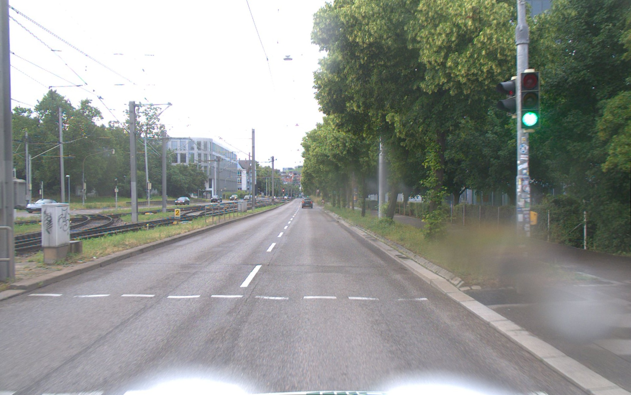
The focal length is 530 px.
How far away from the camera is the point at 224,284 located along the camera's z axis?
924 cm

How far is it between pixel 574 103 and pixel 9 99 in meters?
14.1

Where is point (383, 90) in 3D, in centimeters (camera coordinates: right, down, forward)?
(237, -375, 2008)

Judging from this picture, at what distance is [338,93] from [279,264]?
702 cm

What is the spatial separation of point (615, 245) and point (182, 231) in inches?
571

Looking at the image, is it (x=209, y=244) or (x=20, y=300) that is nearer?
(x=20, y=300)

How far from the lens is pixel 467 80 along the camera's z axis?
11915 millimetres

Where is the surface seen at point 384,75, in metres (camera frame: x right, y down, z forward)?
(2.18, -3.87, 18.15)

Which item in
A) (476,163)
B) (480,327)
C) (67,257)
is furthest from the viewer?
(476,163)

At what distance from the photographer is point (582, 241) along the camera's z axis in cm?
1722

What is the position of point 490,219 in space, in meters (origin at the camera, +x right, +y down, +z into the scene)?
(8.05, 1.14, 25.17)

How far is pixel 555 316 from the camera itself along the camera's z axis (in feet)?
21.9

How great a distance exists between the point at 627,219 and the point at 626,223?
0.57 feet

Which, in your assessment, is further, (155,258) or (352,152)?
(352,152)

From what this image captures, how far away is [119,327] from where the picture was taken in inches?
247

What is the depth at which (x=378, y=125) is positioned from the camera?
30.0 metres

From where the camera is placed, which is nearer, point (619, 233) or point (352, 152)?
point (619, 233)

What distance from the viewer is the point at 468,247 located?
1550 cm

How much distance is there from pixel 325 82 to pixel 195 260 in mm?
7388

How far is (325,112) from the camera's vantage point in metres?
17.7

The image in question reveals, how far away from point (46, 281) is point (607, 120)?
37.2ft

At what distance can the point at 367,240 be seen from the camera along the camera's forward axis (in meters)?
19.9

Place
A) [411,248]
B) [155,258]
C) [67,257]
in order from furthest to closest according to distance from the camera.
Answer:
[411,248] → [155,258] → [67,257]
